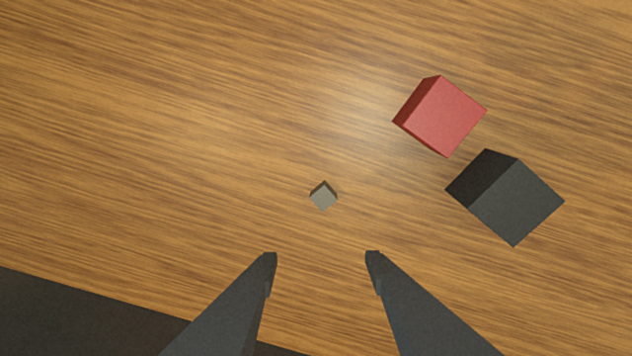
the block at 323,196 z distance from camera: 27.6 cm
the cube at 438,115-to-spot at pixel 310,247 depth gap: 8.2 cm
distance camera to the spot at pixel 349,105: 27.3 cm
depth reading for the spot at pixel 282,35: 26.1 cm
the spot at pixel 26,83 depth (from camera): 28.2 cm
